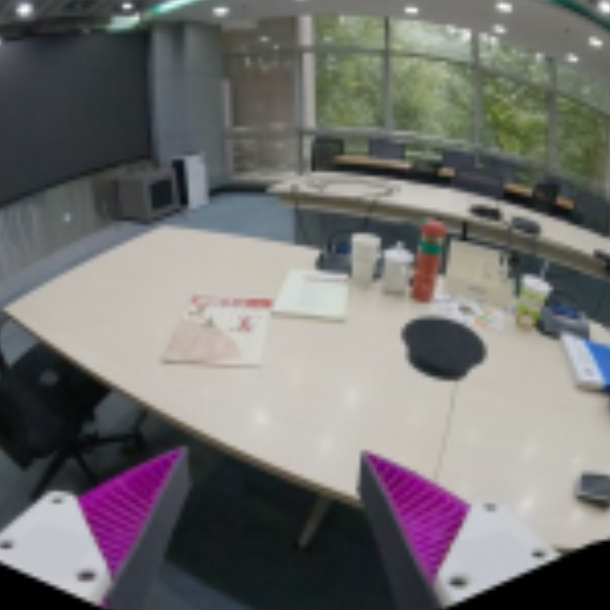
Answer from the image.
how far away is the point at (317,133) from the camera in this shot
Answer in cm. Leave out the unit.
528.6
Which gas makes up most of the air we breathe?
Nitrogen
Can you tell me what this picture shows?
A gripper is held near a pale table scattered with papers, cups and other items, in a meeting room with more tables and tall windows looking out on trees.
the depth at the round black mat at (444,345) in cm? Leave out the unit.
78.6
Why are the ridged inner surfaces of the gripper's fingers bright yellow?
They aren't yellow; the ridged inner surfaces are purple.
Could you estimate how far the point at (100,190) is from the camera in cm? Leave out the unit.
396.8
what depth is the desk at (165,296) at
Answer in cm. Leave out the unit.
97.0
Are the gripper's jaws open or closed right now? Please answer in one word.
Open
